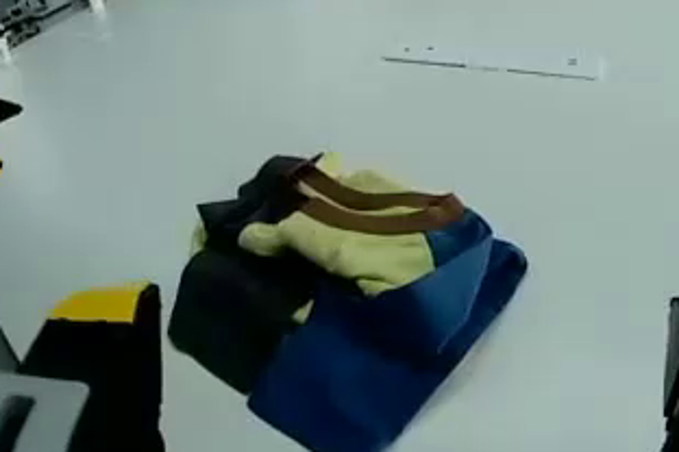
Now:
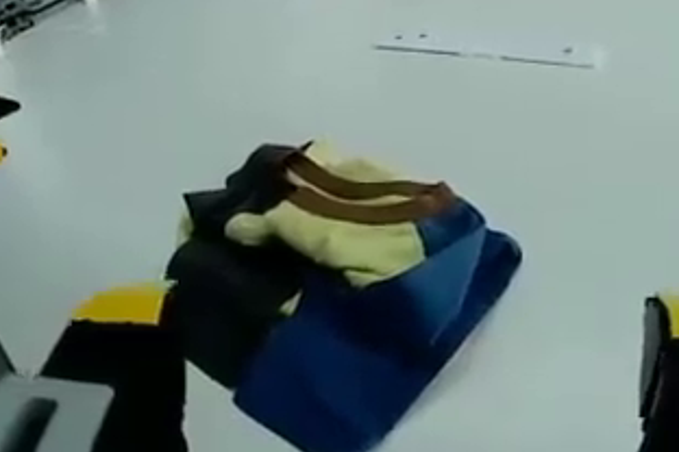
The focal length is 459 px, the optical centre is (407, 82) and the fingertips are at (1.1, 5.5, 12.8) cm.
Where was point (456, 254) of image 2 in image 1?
[465, 264]
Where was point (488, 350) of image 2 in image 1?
[495, 357]
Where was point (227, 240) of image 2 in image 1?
[240, 249]
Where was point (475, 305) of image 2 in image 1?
[483, 312]
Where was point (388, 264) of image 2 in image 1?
[399, 273]
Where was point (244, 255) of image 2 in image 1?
[258, 264]
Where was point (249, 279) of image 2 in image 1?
[262, 288]
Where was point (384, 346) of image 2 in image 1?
[394, 353]
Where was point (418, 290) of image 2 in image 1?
[428, 298]
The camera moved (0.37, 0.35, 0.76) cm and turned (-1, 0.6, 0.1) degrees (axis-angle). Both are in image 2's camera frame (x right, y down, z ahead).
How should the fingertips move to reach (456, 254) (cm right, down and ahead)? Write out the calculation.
Match in image 1: (465, 264)
Lens distortion: small
Corrected for the turn = (465, 264) rotated by (1, -0.6, -0.1) degrees = (460, 254)
Disparity in x = 460 − 456 = 4 px, too small to triangulate
Depth by eye ≈ 24.3 cm
Right of the camera ≈ 2.7 cm
Down from the camera ≈ 9.7 cm
From the fingertips = (right, down, depth) − fingertips = (2.7, 9.7, 24.3) − (1.1, 5.5, 12.8) = (1.6, 4.2, 11.5) cm
Would closing now pinch that exact spot? no
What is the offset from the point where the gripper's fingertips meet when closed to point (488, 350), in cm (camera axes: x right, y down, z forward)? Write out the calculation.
Match in image 1: (495, 357)
Lens distortion: too large to triangulate
Depth by eye ≈ 22.5 cm
Right of the camera ≈ 4.6 cm
Down from the camera ≈ 15.2 cm
From the fingertips = (right, down, depth) − fingertips = (4.6, 15.2, 22.5) − (1.1, 5.5, 12.8) = (3.5, 9.7, 9.7) cm
Would closing now pinch that exact spot? no
